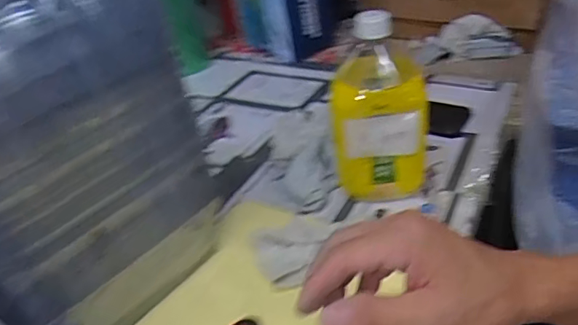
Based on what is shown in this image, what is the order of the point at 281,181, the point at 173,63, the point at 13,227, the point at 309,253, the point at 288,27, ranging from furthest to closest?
1. the point at 288,27
2. the point at 281,181
3. the point at 309,253
4. the point at 173,63
5. the point at 13,227

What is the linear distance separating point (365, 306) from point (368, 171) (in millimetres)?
254

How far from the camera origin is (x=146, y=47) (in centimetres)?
40.2

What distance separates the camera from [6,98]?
0.347m

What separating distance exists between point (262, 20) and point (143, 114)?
22.30 inches

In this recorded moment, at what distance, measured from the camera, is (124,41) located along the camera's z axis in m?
0.385

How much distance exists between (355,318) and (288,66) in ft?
2.178

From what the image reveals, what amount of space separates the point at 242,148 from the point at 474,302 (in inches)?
18.70

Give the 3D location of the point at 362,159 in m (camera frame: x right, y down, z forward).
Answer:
(0.078, -0.003, 0.528)

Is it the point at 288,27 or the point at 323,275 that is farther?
the point at 288,27

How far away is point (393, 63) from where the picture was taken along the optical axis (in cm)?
50.7

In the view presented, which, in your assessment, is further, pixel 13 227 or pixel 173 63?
pixel 173 63

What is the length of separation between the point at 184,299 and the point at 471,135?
405 millimetres

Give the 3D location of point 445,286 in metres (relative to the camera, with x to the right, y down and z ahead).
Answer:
(0.091, 0.072, 0.285)

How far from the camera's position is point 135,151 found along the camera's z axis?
42.2 cm

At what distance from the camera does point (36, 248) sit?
1.268ft

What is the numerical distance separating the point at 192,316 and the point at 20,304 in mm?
138

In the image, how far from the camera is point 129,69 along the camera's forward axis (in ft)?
1.305

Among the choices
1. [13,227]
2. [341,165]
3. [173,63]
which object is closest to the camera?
[13,227]

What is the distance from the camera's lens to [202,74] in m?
0.909

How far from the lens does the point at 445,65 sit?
33.84 inches

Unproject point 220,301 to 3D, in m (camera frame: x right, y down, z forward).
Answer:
(-0.060, 0.128, 0.485)
